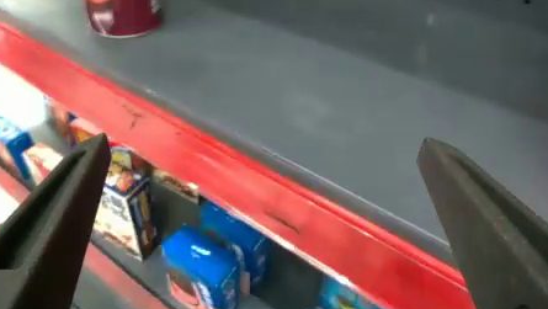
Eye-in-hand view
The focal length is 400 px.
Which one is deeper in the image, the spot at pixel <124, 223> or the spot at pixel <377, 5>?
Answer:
From the camera's viewpoint, the farther of the spot at pixel <377, 5> and the spot at pixel <124, 223> is the spot at pixel <124, 223>.
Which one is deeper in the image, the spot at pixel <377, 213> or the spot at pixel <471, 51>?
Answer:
From the camera's viewpoint, the farther of the spot at pixel <471, 51> and the spot at pixel <377, 213> is the spot at pixel <471, 51>.
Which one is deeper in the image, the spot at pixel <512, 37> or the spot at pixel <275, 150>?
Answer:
From the camera's viewpoint, the farther of the spot at pixel <275, 150> and the spot at pixel <512, 37> is the spot at pixel <512, 37>.
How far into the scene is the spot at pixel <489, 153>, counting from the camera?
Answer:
The spot at pixel <489, 153> appears at a camera distance of 256 millimetres.
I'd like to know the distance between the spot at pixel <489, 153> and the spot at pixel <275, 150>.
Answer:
The Euclidean distance from the spot at pixel <489, 153> to the spot at pixel <275, 150> measures 131 millimetres.
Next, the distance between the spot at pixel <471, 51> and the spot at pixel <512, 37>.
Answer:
Straight-line distance, the spot at pixel <471, 51> to the spot at pixel <512, 37>: 47 millimetres.
